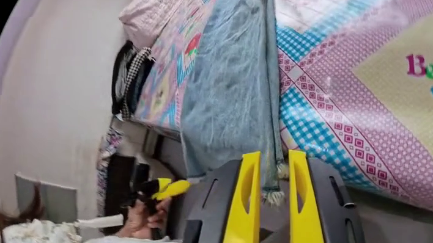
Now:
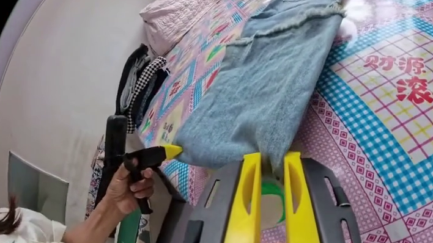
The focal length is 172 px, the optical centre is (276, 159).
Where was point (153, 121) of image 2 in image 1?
[146, 100]
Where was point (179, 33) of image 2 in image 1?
[158, 26]
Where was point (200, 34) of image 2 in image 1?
[177, 22]
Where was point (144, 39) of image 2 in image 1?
[127, 39]
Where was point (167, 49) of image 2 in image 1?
[150, 44]
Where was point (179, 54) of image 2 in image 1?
[161, 44]
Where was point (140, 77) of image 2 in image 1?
[130, 69]
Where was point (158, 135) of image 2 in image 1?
[151, 105]
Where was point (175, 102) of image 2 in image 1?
[163, 76]
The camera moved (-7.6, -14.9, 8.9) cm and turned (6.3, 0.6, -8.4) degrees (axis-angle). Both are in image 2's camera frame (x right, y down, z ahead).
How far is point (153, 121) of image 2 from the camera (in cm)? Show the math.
Match in image 1: (146, 100)
Lens distortion: too large to triangulate
Depth: about 64.7 cm
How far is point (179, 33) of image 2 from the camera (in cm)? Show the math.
Match in image 1: (158, 26)
Lens distortion: too large to triangulate
Depth: about 127.6 cm
